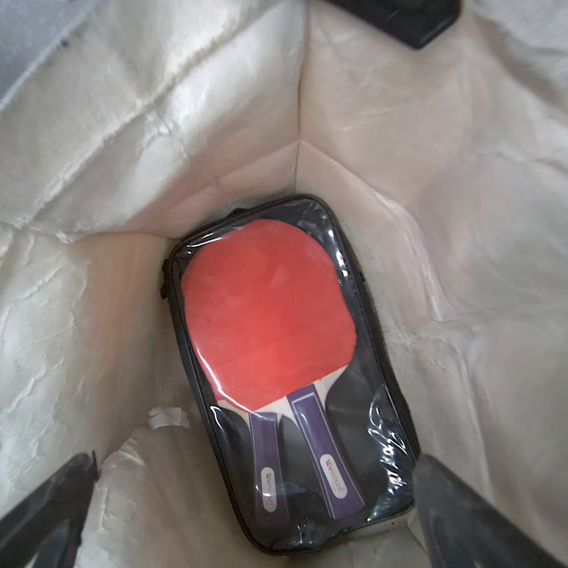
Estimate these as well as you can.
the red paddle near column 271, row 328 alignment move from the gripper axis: right 18 millimeters, down 85 millimeters
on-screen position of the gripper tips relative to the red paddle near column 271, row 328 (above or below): below
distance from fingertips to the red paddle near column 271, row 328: 215 millimeters
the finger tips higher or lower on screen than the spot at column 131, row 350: lower
